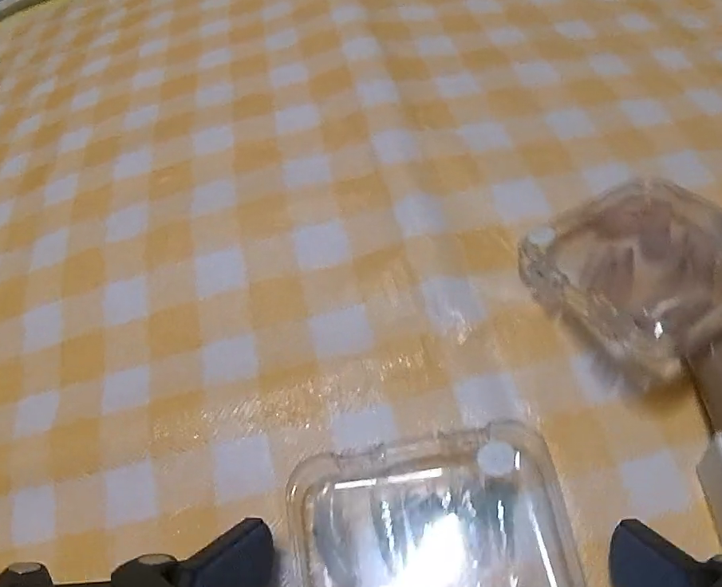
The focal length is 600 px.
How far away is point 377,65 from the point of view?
0.283 m

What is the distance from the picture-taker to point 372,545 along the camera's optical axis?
5.90 inches

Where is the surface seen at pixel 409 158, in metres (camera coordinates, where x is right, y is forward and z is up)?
(0.019, 0.243, 0.057)

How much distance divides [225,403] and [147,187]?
0.120m

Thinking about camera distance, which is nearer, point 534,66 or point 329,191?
point 329,191

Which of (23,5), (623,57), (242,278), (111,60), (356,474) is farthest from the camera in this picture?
(23,5)

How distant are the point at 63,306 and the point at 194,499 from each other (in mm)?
106

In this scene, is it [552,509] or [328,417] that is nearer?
[552,509]

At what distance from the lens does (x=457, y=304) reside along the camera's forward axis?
198 mm

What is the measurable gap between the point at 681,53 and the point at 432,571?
0.956ft

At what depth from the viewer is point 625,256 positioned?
185mm

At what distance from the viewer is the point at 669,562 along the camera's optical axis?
0.329ft

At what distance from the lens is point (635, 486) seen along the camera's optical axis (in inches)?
5.94

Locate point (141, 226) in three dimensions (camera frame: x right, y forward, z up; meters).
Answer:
(-0.093, 0.241, 0.030)

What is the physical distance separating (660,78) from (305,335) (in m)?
0.219

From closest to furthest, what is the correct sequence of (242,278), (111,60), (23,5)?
(242,278) → (111,60) → (23,5)

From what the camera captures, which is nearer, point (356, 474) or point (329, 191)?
point (356, 474)

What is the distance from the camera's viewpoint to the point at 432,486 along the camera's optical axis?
158 mm

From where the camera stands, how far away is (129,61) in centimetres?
33.0

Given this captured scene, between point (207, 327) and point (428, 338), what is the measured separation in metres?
0.078

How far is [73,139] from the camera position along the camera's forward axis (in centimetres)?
28.9

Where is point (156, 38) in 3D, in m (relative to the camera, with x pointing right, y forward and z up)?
(-0.134, 0.343, 0.167)

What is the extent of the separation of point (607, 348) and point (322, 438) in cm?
9.4
